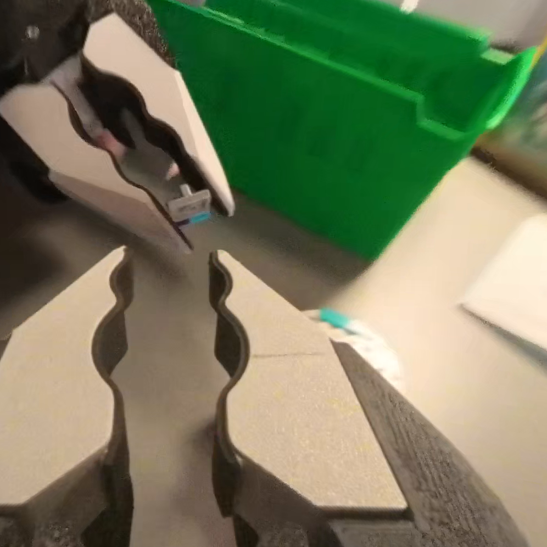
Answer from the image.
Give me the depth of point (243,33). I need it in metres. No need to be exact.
Its depth is about 0.26 m.

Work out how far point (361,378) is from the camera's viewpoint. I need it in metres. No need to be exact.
Approximately 0.09 m.

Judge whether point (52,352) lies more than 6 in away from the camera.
no

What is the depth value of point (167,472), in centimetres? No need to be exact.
About 16 cm from the camera.

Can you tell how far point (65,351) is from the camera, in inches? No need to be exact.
About 3 in from the camera.

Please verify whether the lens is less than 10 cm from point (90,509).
yes

